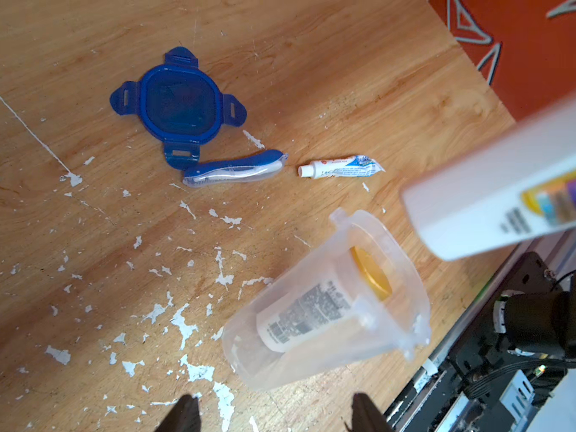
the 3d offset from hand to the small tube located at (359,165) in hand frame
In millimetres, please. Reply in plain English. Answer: 96 millimetres to the right, 19 millimetres up and 266 millimetres forward.
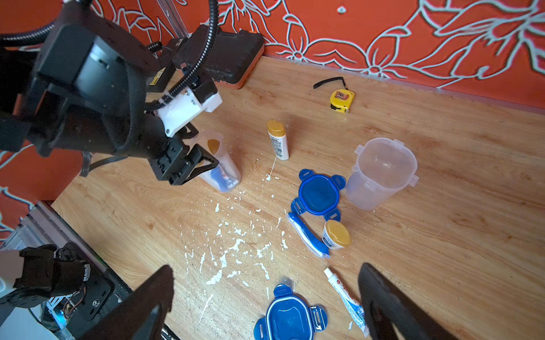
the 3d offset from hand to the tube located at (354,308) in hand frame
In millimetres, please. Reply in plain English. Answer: 147 millimetres to the right, 255 millimetres down and 125 millimetres forward.
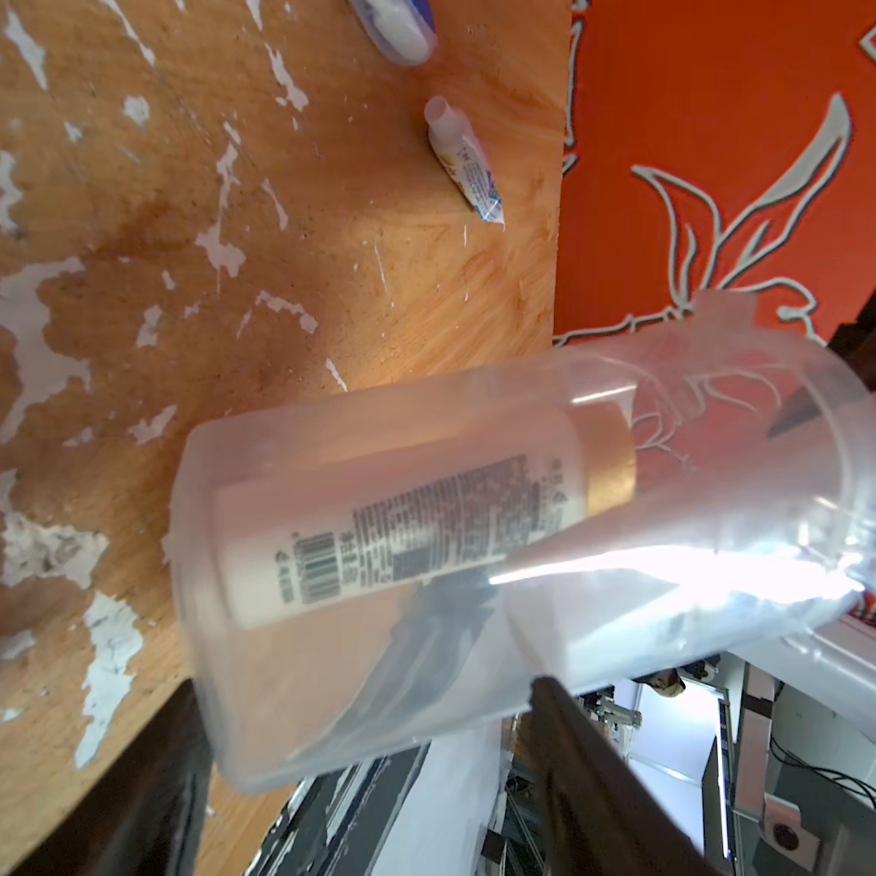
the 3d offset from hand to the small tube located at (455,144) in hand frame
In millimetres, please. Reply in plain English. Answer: 38 millimetres to the right, 93 millimetres up and 194 millimetres forward.
